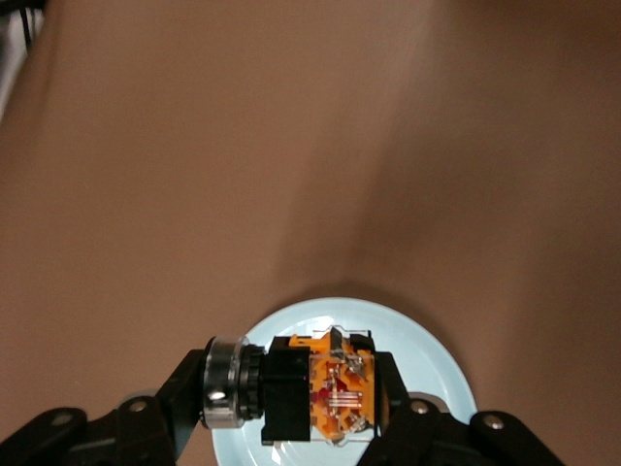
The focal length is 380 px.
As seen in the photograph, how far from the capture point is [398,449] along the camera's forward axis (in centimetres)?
8.6

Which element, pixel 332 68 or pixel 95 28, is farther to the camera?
pixel 95 28

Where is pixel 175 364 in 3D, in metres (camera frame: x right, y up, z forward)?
(-0.111, -0.102, 0.301)

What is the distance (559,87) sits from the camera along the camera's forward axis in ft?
0.87

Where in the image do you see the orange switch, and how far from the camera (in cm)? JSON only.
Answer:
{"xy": [315, 393], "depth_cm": 13.4}

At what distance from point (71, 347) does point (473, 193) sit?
34.5 cm

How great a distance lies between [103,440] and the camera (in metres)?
0.10

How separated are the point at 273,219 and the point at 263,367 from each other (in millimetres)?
164

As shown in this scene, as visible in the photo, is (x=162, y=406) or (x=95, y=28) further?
(x=95, y=28)

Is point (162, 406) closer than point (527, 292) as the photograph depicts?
Yes

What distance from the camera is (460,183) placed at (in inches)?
10.73

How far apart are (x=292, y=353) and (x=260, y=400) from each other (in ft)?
0.07

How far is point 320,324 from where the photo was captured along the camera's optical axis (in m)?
0.28

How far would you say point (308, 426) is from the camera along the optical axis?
132 mm

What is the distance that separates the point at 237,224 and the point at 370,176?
0.11 meters

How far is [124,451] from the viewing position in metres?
0.09

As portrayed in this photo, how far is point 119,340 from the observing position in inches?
12.10

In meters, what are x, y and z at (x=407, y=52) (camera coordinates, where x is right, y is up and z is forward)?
(0.070, 0.137, 0.279)

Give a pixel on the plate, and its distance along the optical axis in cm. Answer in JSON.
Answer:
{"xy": [432, 345], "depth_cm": 25.9}
